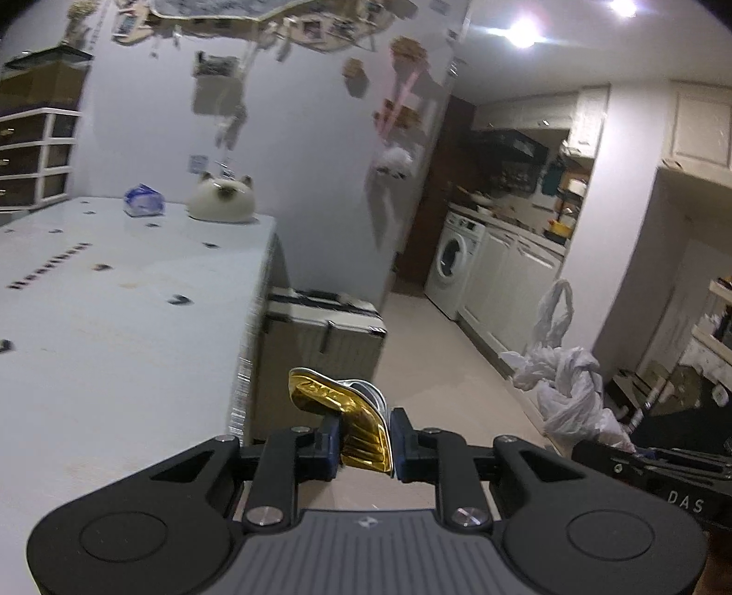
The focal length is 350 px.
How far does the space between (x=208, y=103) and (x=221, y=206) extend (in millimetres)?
384

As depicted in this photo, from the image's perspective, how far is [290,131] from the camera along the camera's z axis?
3.029 feet

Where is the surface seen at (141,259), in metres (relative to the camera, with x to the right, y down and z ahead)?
(-0.353, -0.069, 0.465)

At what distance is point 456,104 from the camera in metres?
2.92

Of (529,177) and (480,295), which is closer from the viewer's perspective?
(480,295)

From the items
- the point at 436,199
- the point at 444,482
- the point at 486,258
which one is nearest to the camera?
the point at 444,482

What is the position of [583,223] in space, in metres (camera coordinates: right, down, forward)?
(1.158, -0.429, 1.568)

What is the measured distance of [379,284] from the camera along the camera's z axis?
1159mm

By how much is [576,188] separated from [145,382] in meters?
2.17

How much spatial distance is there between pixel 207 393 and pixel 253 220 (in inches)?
28.70

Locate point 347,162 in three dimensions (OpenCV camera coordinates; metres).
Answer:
(-0.055, -0.409, 0.989)

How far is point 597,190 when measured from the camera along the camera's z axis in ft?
4.84

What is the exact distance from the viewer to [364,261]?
111.8cm

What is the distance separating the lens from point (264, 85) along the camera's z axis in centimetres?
85.1

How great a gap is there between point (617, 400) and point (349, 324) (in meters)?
1.51

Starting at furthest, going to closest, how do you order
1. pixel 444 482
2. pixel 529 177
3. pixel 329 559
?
pixel 529 177 > pixel 444 482 > pixel 329 559

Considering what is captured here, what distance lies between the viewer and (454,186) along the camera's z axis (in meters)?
3.19

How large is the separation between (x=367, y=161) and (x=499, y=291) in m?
1.59

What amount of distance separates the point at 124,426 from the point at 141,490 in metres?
0.17

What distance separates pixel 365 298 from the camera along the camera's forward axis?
1.17 metres

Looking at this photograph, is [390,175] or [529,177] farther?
[529,177]

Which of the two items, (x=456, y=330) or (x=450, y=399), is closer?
(x=450, y=399)

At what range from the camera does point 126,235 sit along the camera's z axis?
21.90 inches
